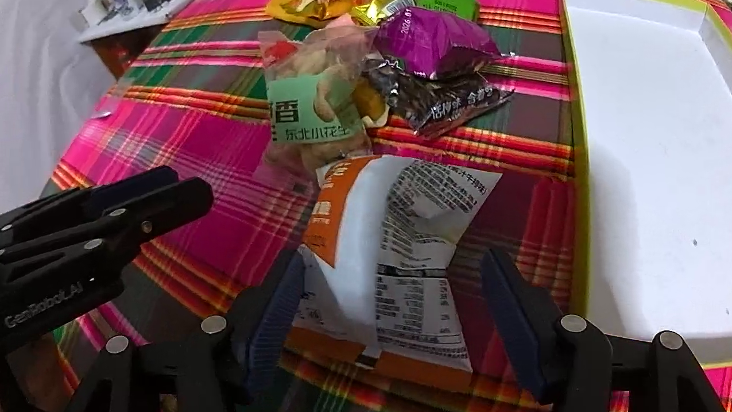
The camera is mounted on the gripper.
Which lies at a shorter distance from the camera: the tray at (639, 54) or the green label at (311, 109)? The green label.
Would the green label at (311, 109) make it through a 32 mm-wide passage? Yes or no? No
